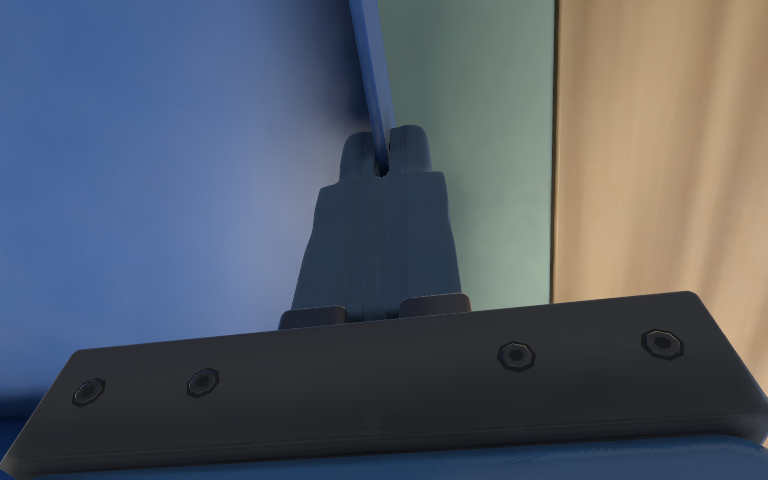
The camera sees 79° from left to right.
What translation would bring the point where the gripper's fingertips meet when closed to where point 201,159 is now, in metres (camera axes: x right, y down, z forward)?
(-0.073, -0.008, 0.029)

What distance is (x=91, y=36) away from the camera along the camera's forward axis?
162 mm

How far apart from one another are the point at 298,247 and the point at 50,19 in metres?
0.12

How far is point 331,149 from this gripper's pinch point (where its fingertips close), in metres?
0.04

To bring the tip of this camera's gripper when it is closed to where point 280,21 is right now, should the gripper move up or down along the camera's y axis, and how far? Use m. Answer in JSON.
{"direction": "up", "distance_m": 0.049}

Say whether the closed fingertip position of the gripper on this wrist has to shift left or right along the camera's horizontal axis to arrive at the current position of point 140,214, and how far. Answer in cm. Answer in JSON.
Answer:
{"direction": "left", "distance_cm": 10.3}

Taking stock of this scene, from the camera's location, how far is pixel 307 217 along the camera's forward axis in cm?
19.0

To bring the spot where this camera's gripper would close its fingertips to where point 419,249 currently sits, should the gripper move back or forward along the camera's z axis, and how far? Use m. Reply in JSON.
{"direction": "back", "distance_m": 0.057}

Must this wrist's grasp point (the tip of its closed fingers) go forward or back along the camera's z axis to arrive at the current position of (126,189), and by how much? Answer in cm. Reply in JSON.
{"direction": "forward", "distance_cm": 3.7}

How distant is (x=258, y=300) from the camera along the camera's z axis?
21.2 centimetres

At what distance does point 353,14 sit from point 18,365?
0.25m

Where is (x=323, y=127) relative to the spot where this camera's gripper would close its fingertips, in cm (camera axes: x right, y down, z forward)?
(-2.5, -1.8, 2.1)

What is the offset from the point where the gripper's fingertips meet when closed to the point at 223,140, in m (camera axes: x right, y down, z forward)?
(-0.063, -0.014, 0.025)

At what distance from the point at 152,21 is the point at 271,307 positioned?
121 mm

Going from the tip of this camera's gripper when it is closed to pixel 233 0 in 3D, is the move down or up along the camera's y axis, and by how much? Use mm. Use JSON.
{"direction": "up", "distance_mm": 55}

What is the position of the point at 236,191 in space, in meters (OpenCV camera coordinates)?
(-0.059, -0.019, 0.187)

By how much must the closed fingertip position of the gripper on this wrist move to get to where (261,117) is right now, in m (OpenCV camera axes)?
(-0.047, -0.021, 0.020)

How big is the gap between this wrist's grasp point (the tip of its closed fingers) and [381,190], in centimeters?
3.6

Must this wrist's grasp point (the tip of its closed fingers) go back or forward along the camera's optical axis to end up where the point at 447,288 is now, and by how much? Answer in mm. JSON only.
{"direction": "back", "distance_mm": 66}

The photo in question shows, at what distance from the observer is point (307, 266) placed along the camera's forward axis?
97 mm
